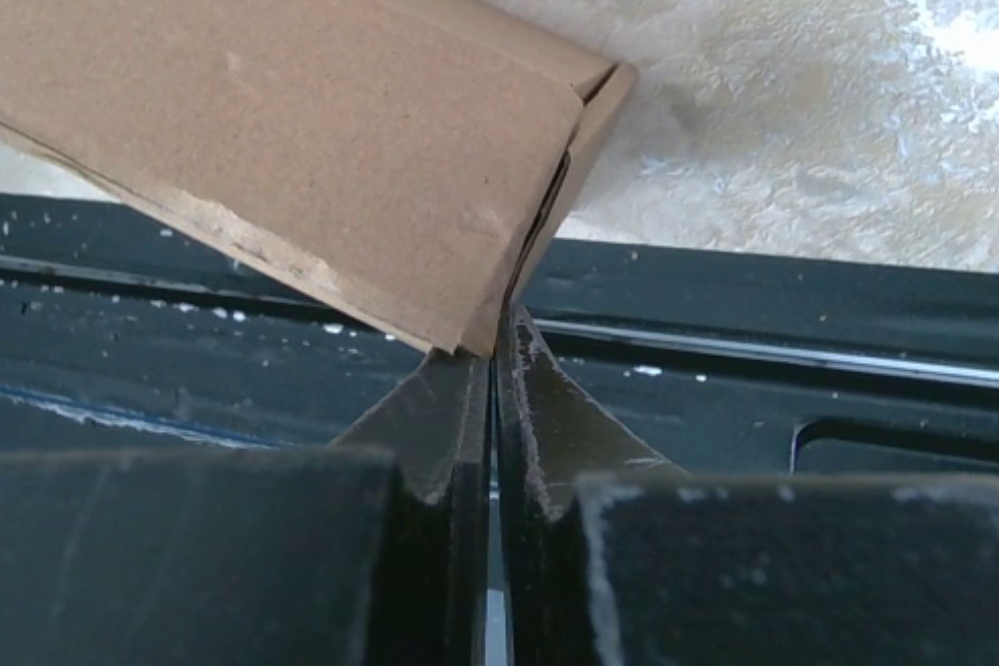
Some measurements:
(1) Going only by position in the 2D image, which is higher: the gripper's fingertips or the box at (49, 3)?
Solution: the box at (49, 3)
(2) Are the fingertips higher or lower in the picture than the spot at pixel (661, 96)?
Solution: lower
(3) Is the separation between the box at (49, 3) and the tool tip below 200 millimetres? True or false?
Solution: true
